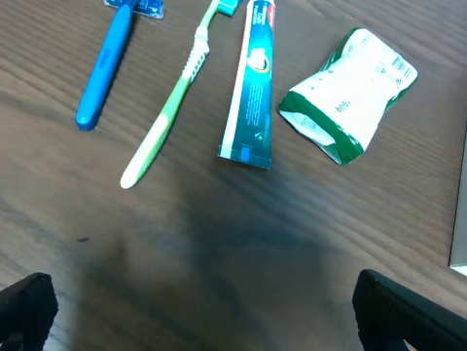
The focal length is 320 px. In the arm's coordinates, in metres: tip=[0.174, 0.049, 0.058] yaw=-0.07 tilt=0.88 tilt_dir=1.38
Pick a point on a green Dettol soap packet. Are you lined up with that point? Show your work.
Green Dettol soap packet: pixel (334, 106)
Going straight down, the gripper lands at: (173, 299)
Gap right in the picture ≈ 0.087 m
Gap up in the picture ≈ 0.103 m
Picture right, in the arm's axes = (cos(yaw), sin(yaw)) = (cos(-0.07), sin(-0.07)) = (0.998, -0.070)
Picture up, in the arm's axes = (-sin(yaw), cos(yaw)) = (0.070, 0.998)
Move = gap right × picture right + gap up × picture up = 0.087 × (0.998, -0.070) + 0.103 × (0.070, 0.998) = (0.094, 0.097) m
Goal = tip + move = (0.174, 0.049) + (0.094, 0.097) = (0.268, 0.146) m
Length of the move = √(0.094² + 0.097²) = 0.135 m
Lined up (within 0.02 m)? 0.135 ≥ 0.02, so no
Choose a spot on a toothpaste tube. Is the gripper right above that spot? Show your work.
Toothpaste tube: pixel (245, 144)
Going straight down, the gripper lands at: (173, 299)
Gap right in the picture ≈ 0.039 m
Gap up in the picture ≈ 0.087 m
Picture right, in the arm's axes = (cos(yaw), sin(yaw)) = (cos(-0.07), sin(-0.07)) = (0.998, -0.070)
Picture up, in the arm's axes = (-sin(yaw), cos(yaw)) = (0.070, 0.998)
Move = gap right × picture right + gap up × picture up = 0.039 × (0.998, -0.070) + 0.087 × (0.070, 0.998) = (0.045, 0.084) m
Goal = tip + move = (0.174, 0.049) + (0.045, 0.084) = (0.219, 0.133) m
Length of the move = √(0.045² + 0.084²) = 0.095 m
Lined up (within 0.02 m)? 0.095 ≥ 0.02, so no
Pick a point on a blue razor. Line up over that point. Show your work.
Blue razor: pixel (113, 42)
Going straight down, the gripper lands at: (173, 299)
Gap right in the picture ≈ -0.046 m
Gap up in the picture ≈ 0.152 m
Picture right, in the arm's axes = (cos(yaw), sin(yaw)) = (cos(-0.07), sin(-0.07)) = (0.998, -0.070)
Picture up, in the arm's axes = (-sin(yaw), cos(yaw)) = (0.070, 0.998)
Move = gap right × picture right + gap up × picture up = -0.046 × (0.998, -0.070) + 0.152 × (0.070, 0.998) = (-0.035, 0.155) m
Goal = tip + move = (0.174, 0.049) + (-0.035, 0.155) = (0.139, 0.204) m
Length of the move = √((-0.035)² + 0.155²) = 0.159 m
Lined up to begin with (within 0.02 m)? 0.159 ≥ 0.02, so no
